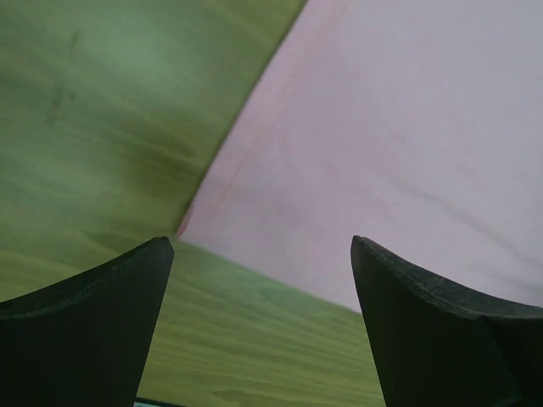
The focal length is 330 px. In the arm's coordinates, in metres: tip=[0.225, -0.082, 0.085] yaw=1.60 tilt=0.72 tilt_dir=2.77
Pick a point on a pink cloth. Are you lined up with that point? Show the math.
Pink cloth: pixel (389, 127)
Spot straight below the gripper: (227, 207)
Error right in the picture ≈ 0.122 m
Error up in the picture ≈ 0.051 m
Picture right, in the arm's axes = (cos(yaw), sin(yaw)) = (cos(1.60), sin(1.60)) = (-0.029, 1.000)
Picture up, in the arm's axes = (-sin(yaw), cos(yaw)) = (-1.000, -0.029)
Move = error right × picture right + error up × picture up = 0.122 × (-0.029, 1.000) + 0.051 × (-1.000, -0.029) = (-0.055, 0.121) m
Goal = tip + move = (0.225, -0.082) + (-0.055, 0.121) = (0.170, 0.039) m
Distance to move = √((-0.055)² + 0.121²) = 0.133 m
Lined up (within 0.02 m)? 0.133 ≥ 0.02, so no
